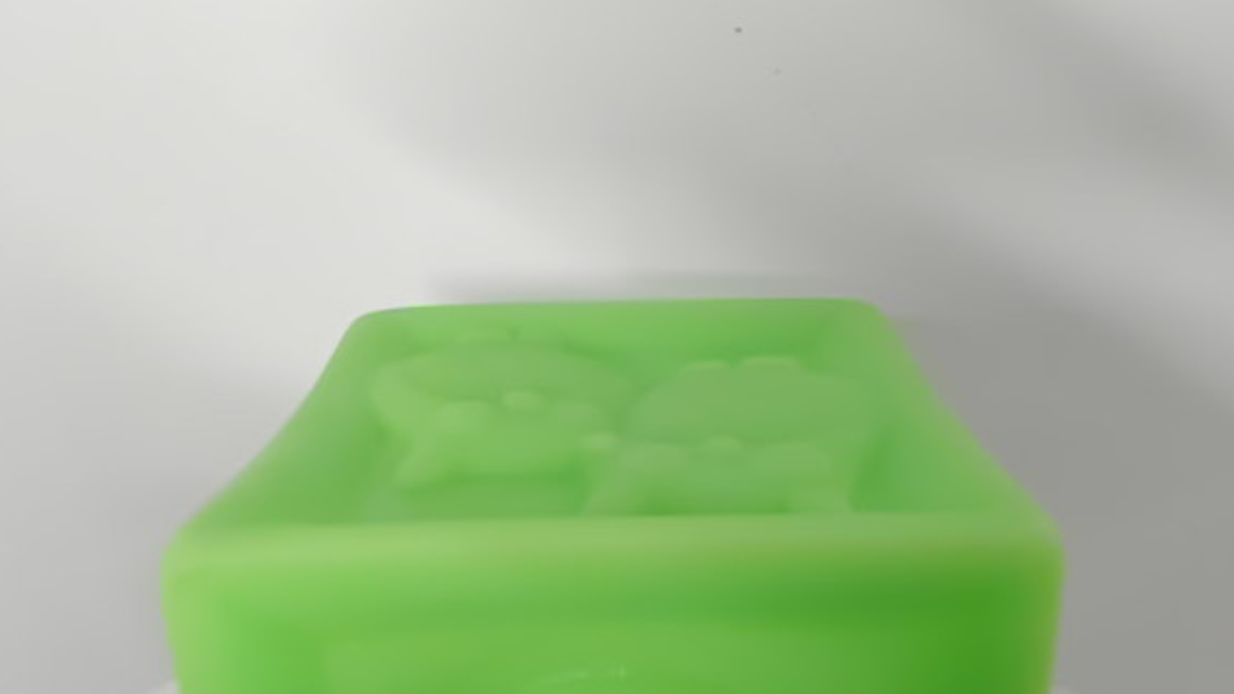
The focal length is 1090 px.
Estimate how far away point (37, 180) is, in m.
0.128
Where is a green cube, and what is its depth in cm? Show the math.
Pixel: (634, 574)
Endpoints: (165, 572), (1060, 572)
Size in pixels = 1060 - 165 = 895 px
Real size: about 5.8 cm
Distance = focal length * real size / size in pixels = 1090 * 5.8 / 895 = 7.1 cm
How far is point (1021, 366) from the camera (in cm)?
13.6
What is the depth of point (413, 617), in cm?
7.1
